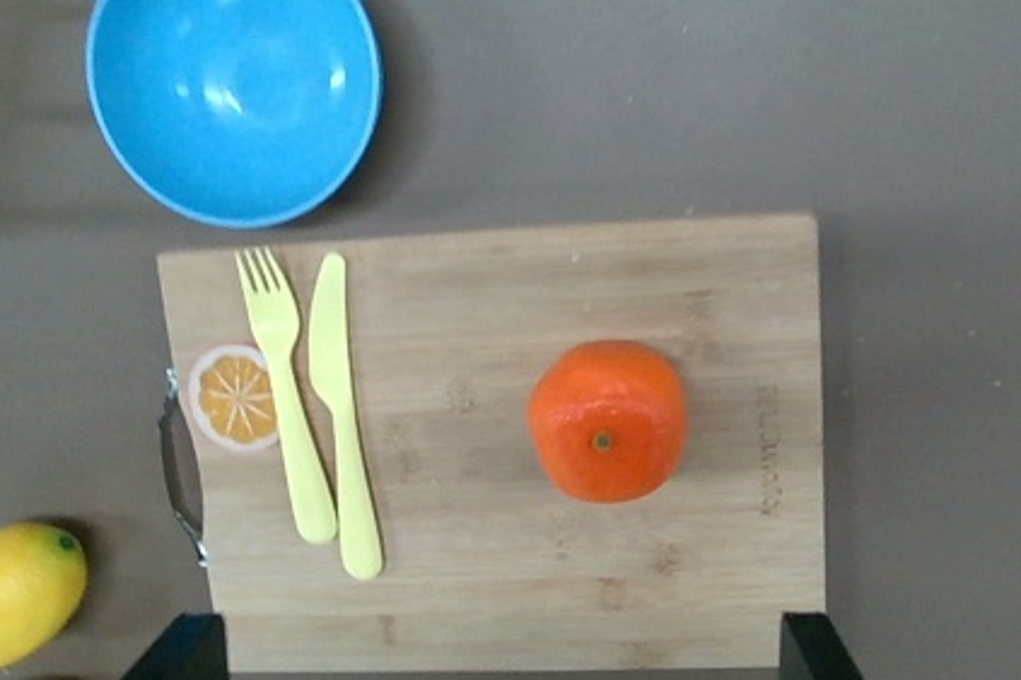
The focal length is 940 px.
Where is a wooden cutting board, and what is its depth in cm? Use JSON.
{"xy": [512, 572], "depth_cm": 48.9}
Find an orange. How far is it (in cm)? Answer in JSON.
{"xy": [609, 408], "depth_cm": 40.8}
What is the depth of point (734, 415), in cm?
46.1
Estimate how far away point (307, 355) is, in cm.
47.2
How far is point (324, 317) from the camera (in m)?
0.467
